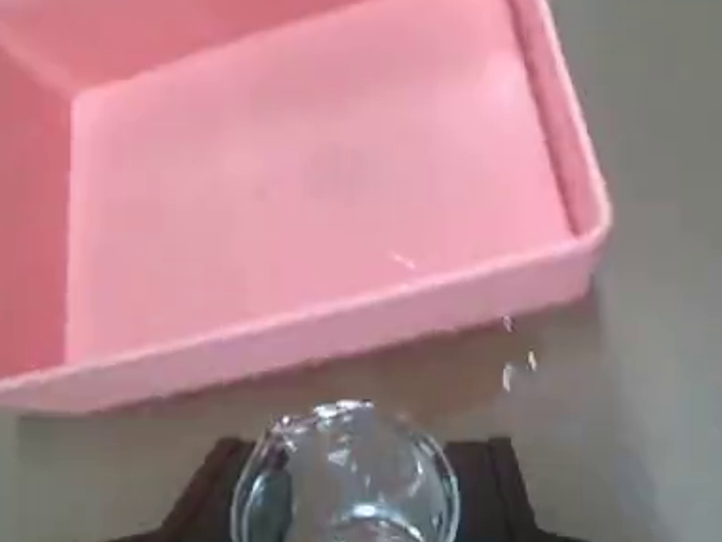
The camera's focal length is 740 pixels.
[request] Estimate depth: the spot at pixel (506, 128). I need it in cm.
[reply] 40.2 centimeters
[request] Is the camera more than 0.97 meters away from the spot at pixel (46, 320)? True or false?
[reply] false
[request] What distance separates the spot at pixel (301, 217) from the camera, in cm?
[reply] 42.4 centimeters
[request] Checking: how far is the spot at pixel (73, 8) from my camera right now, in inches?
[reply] 17.2 inches
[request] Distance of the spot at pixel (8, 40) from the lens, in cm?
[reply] 45.3 centimeters
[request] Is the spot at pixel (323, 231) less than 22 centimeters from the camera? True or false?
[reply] false
